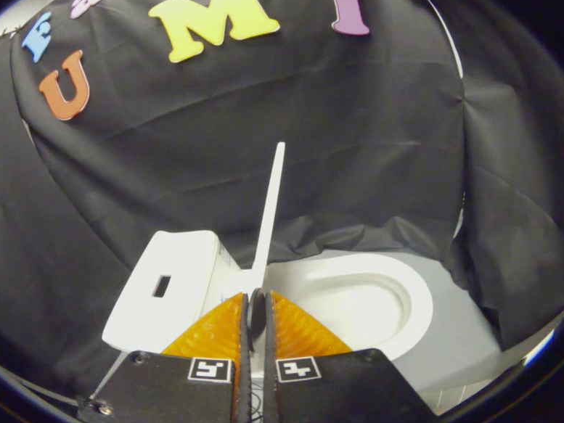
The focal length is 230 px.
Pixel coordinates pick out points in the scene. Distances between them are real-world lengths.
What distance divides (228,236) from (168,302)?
2.689 feet

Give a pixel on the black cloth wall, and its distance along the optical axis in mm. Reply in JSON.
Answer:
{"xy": [238, 120], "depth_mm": 784}

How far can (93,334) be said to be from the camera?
77.2 centimetres

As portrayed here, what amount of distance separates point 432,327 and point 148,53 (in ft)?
5.105

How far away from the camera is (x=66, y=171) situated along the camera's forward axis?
0.780 m

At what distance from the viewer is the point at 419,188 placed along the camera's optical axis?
0.895 metres

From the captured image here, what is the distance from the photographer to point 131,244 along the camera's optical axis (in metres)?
1.129

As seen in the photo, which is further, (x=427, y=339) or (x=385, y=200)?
(x=385, y=200)

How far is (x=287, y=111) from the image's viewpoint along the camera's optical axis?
30.37 inches

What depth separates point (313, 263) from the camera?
59.0cm

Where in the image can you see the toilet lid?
(270, 214)

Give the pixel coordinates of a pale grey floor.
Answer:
(463, 345)

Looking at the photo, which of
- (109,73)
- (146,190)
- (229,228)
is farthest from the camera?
(229,228)

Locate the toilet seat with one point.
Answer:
(369, 301)

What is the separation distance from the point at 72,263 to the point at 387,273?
133.4 centimetres

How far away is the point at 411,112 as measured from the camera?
0.703 metres

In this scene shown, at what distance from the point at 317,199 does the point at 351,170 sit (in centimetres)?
22.1

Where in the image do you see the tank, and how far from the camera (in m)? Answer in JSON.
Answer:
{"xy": [169, 290], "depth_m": 0.405}

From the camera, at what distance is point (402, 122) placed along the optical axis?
0.756 meters

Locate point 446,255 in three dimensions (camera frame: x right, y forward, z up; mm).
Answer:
(834, 932, -260)

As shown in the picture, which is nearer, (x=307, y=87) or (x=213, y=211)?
(x=307, y=87)

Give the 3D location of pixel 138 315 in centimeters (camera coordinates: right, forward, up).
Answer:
(-26.8, 34.2, -23.5)
